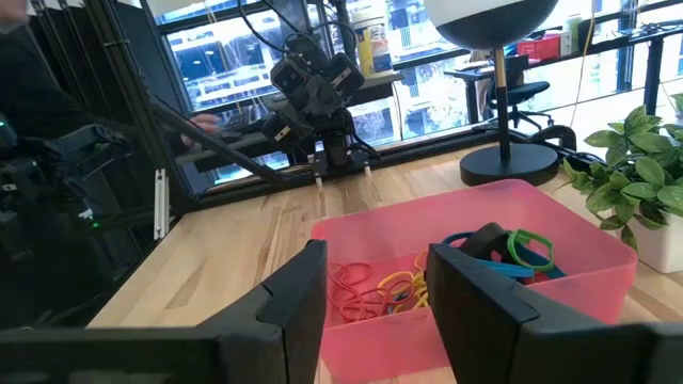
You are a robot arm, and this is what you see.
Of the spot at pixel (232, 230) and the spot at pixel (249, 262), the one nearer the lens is the spot at pixel (249, 262).
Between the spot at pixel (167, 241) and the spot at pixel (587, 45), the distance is 319.8cm.
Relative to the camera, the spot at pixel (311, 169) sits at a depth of 81.0cm.
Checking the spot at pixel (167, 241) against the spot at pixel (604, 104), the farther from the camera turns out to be the spot at pixel (604, 104).
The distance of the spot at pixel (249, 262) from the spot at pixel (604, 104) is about 409.9cm.
